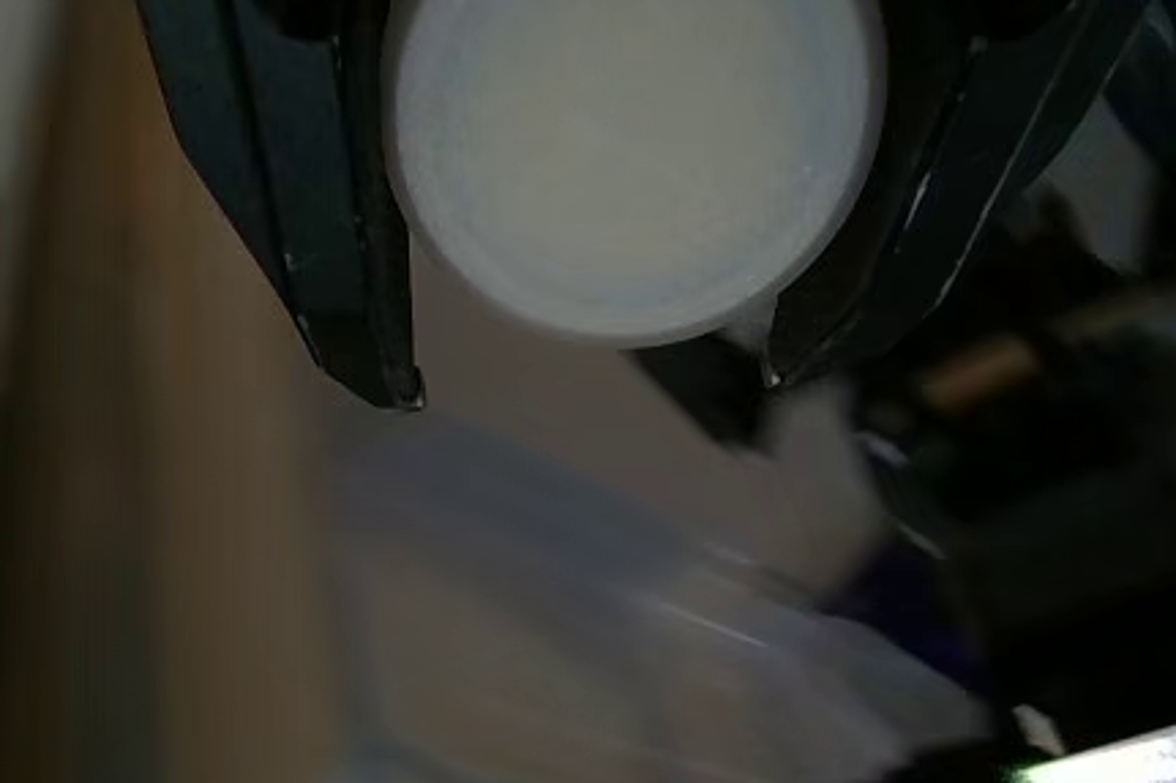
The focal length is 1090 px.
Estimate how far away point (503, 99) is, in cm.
7.8
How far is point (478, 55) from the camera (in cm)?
7.6
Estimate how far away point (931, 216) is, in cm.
8.3
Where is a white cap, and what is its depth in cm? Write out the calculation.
Pixel: (634, 96)
Edges: (388, 37), (876, 141)
Span in pixels = √((876 - 388)² + (141 - 37)²) = 499 px
Physical span ≈ 3.6 cm
Depth = focal length · physical span / span in pixels = 1090 · 3.6 / 499 = 7.9 cm
